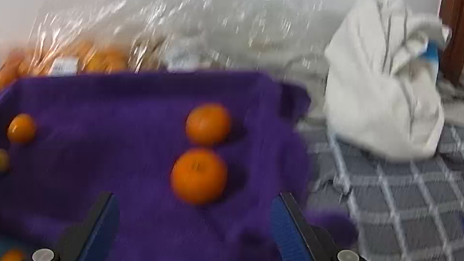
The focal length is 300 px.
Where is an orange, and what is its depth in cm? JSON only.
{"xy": [198, 175], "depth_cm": 21.7}
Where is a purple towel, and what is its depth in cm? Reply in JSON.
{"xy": [109, 133], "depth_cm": 30.9}
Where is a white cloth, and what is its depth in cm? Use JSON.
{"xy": [382, 100], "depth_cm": 22.0}
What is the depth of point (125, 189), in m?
0.25
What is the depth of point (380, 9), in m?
0.28
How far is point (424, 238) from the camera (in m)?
0.17
